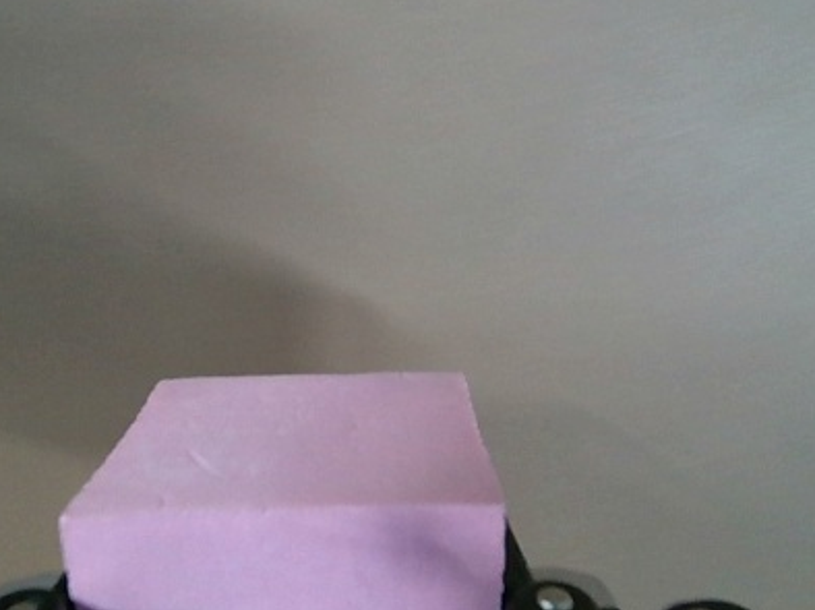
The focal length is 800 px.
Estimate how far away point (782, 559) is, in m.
0.236
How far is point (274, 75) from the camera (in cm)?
21.7
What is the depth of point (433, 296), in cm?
22.6
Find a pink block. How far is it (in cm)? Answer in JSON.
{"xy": [286, 540], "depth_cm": 10.9}
